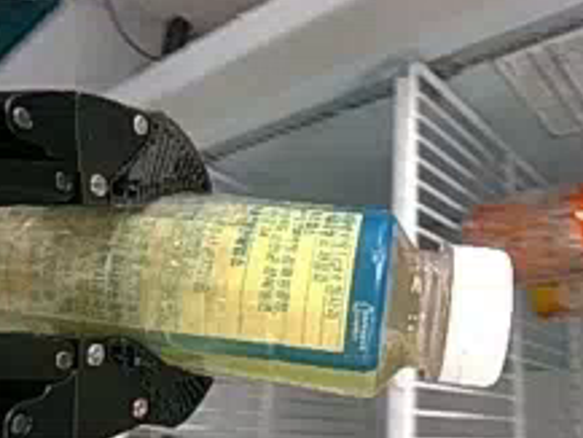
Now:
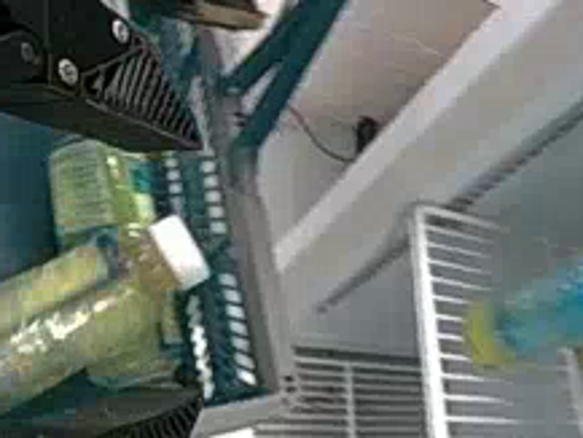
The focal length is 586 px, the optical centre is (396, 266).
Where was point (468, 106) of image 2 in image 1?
[216, 83]
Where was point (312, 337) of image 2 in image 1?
hidden
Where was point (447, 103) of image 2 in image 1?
[197, 74]
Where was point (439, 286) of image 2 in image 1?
hidden
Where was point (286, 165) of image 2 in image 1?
[73, 43]
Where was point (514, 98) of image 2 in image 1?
[257, 89]
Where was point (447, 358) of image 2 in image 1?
hidden
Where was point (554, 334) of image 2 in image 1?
hidden
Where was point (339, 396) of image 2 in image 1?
hidden
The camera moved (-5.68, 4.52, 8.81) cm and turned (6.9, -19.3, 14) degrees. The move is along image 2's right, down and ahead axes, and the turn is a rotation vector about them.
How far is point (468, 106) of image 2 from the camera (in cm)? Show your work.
Match in image 1: (216, 83)
Lens distortion: small
Corrected for the turn = (216, 83) rotated by (-6.9, 19.3, -14) degrees = (392, 187)
Parallax in y = 187 - 106 = 81 px
Pixels from centre = 187 - 266 = -79 px
Depth = (focal length * move down - pixels from centre * move ahead) / parallax = (586 * 4.52 - (-79) * 8.81) / 81 = (2648.72 - (-695.99)) / 81 = 3344.71 / 81 = 41.3 cm
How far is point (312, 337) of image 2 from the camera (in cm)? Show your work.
Match in image 1: hidden, so can't triangulate
Depth ≈ 87.5 cm
